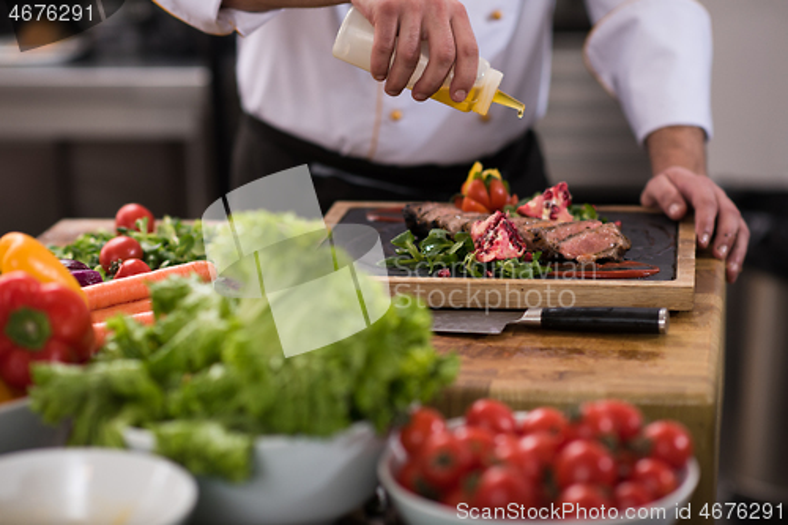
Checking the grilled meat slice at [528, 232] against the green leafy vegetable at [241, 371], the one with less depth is the green leafy vegetable.
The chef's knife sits 114.5 cm from the camera.
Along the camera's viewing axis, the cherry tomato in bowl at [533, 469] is 83.0 cm out.
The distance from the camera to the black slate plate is 146.3 cm.
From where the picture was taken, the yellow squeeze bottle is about 124.3 cm away.
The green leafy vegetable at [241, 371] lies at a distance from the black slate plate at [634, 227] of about 73.4 cm.
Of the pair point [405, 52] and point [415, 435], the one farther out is point [405, 52].
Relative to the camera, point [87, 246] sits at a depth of 140.4 cm.
